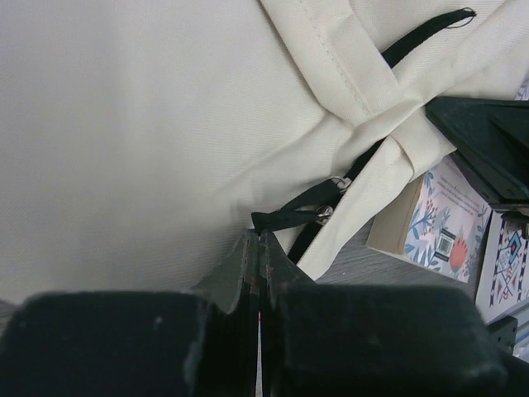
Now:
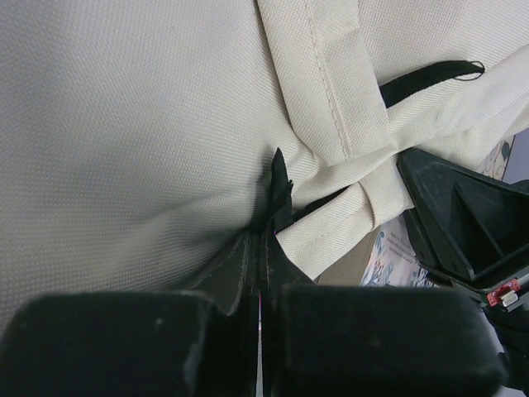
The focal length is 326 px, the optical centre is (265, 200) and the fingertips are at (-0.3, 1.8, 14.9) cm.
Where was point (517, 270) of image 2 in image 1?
out of view
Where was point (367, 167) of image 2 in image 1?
[394, 121]
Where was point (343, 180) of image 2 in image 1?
[375, 135]
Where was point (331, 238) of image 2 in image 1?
[376, 188]
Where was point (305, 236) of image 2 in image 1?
[354, 186]
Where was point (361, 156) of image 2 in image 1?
[382, 113]
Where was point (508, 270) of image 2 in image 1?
out of view
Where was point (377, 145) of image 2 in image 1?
[393, 101]
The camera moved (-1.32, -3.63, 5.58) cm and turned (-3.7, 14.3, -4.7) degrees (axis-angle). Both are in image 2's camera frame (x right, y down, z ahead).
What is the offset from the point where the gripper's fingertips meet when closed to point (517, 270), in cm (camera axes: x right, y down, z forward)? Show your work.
Match in image 1: out of view, so can't triangulate
Estimated depth ≈ 17.3 cm
Right of the camera ≈ 13.6 cm
Down from the camera ≈ 3.8 cm
From the fingertips = (right, down, depth) − fingertips = (13.6, 3.8, 17.3) − (-0.3, 1.8, 14.9) = (13.9, 2.0, 2.4) cm
Between the fingers? no
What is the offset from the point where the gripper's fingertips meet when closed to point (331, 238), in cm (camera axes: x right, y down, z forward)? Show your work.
Match in image 1: (376, 188)
Lens distortion: small
With the camera's turn undone = (376, 188) rotated by (3.7, -14.3, 4.7) degrees = (292, 173)
Parallax in y = 173 − 238 = -65 px
Pixels from centre = 173 − 200 = -27 px
Depth = (focal length × move down − pixels from centre × move ahead) / parallax = (326 × (-3.63) − (-27) × 5.58) / (-65) = (-1183.38 − (-150.66)) / (-65) = -1032.72 / (-65) = 15.9 cm
Right of the camera = (x − centre x) × depth / focal length = (331 − 265) × 15.9 / 326 = 3.2 cm
Down from the camera = (y − centre y) × depth / focal length = (238 − 200) × 15.9 / 326 = 1.9 cm
From the fingertips = (right, down, depth) − fingertips = (3.2, 1.9, 15.9) − (-0.3, 1.8, 14.9) = (3.5, 0.1, 1.0) cm
Between the fingers? maybe
